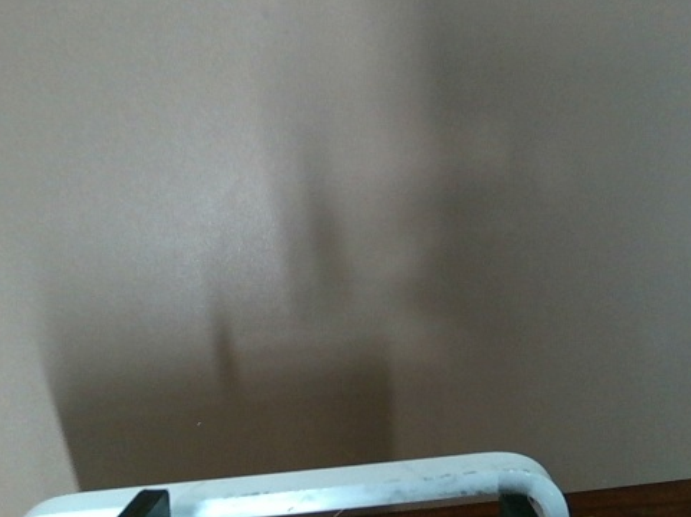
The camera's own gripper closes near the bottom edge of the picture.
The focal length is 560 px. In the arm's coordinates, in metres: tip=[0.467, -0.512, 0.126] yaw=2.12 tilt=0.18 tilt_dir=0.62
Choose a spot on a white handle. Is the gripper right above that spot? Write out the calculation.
White handle: pixel (73, 516)
Where the gripper would land: (335, 506)
Gap right in the image ≈ -0.074 m
Gap up in the image ≈ 0.002 m
Image right, in the arm's axes = (cos(yaw), sin(yaw)) = (cos(2.12), sin(2.12)) = (-0.522, 0.853)
Image up, in the arm's axes = (-sin(yaw), cos(yaw)) = (-0.853, -0.522)
Move = gap right * image right + gap up * image up = -0.074 * (-0.522, 0.853) + 0.002 * (-0.853, -0.522) = (0.037, -0.064) m
New position = tip + move = (0.467, -0.512) + (0.037, -0.064) = (0.504, -0.576) m
Length of the move = sqrt(0.037^2 + (-0.064)^2) = 0.074 m
Lined up (within 0.02 m)? 0.074 >= 0.02, so no
